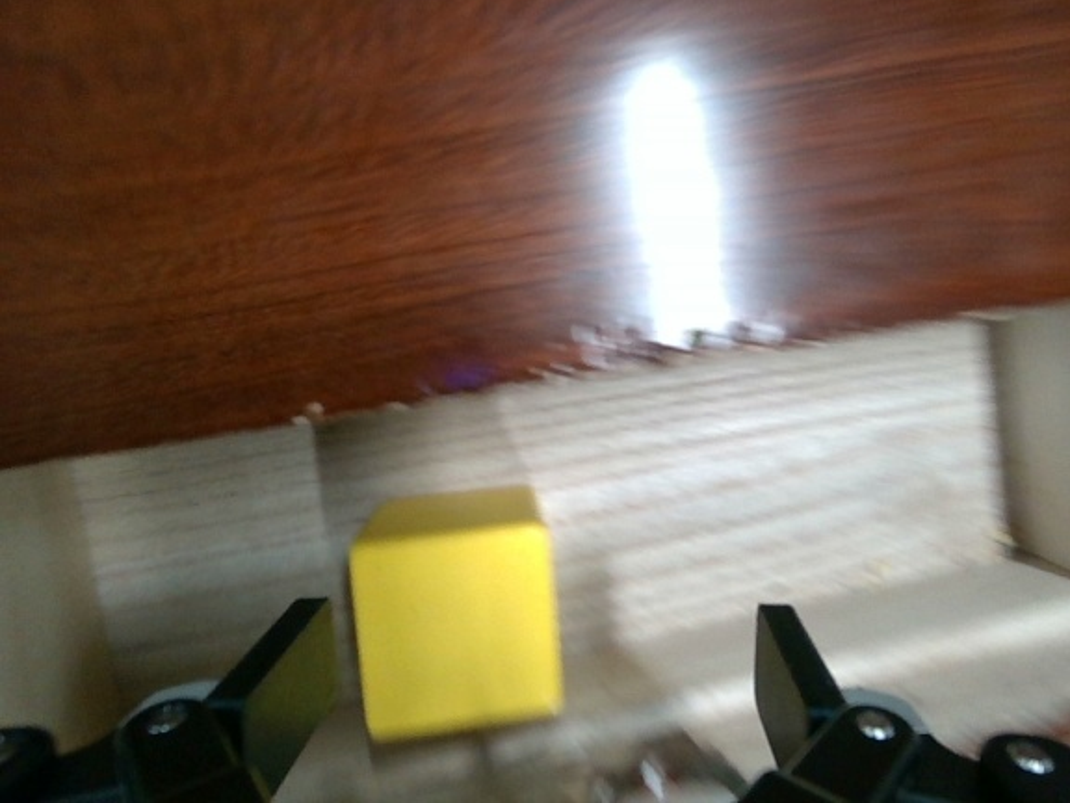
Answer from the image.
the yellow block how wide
4.8cm.
